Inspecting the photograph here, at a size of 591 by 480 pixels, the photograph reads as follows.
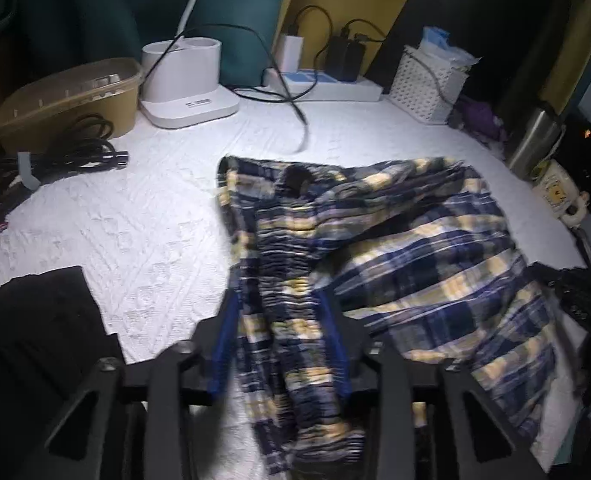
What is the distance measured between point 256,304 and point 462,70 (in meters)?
0.479

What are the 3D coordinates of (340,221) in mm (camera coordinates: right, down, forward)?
(22, -9, 126)

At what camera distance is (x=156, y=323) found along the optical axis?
11.6 centimetres

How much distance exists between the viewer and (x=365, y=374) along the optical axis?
2.83 inches

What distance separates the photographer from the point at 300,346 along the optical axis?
0.335ft

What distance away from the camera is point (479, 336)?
0.117 m

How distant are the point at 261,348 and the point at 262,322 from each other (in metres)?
0.013

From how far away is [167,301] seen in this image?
12.5 cm

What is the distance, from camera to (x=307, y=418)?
8.4cm

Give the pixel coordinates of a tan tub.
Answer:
(68, 98)

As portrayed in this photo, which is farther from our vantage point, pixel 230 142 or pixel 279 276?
pixel 230 142

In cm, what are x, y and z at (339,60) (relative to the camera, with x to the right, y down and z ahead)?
(6.9, -26.1, 31.7)

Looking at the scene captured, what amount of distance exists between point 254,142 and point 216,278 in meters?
0.145

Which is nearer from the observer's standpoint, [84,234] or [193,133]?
[84,234]

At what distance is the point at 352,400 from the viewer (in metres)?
0.066

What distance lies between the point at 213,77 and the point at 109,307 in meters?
0.264

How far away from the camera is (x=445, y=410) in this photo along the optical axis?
2.11 inches

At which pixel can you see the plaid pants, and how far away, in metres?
[431,257], 0.137 metres

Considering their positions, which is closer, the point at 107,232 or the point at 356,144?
the point at 107,232
